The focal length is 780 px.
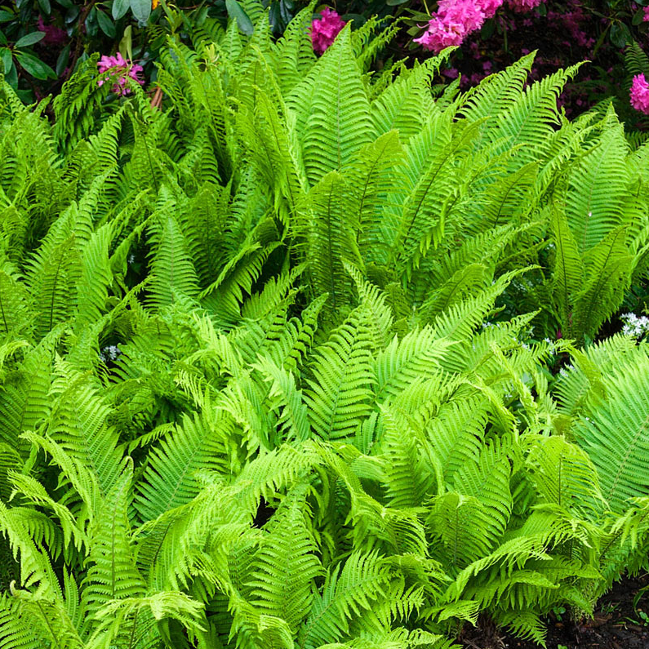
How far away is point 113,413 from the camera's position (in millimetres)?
2106

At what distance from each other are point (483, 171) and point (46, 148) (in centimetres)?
176

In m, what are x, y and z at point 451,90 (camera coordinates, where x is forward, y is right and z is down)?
(3.48, 0.57, -1.05)

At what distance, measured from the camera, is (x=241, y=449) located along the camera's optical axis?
2066 millimetres

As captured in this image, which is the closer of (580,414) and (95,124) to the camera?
(580,414)

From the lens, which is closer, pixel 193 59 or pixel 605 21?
pixel 193 59

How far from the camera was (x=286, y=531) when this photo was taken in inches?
68.1

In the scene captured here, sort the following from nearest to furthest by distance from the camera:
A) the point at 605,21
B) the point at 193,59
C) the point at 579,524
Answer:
1. the point at 579,524
2. the point at 193,59
3. the point at 605,21

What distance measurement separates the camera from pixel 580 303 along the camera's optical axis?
9.21ft

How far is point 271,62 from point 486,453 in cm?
209

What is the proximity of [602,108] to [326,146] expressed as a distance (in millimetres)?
2021

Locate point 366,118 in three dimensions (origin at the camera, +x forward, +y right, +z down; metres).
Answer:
(2.78, 0.15, -0.73)

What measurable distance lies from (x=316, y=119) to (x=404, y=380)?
3.69ft

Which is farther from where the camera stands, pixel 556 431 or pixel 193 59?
pixel 193 59

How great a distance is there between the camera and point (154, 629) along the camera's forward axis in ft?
5.42

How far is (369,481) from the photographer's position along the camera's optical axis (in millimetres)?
2039

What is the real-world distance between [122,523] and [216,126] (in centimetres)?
198

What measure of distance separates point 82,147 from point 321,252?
112 cm

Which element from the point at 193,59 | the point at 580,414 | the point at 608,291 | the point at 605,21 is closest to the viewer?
the point at 580,414

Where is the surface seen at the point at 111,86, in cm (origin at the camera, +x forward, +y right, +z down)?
(348, -95, -106)

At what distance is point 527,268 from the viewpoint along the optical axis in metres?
2.64

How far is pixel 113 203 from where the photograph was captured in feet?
10.4

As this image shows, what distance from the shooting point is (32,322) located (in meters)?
2.32
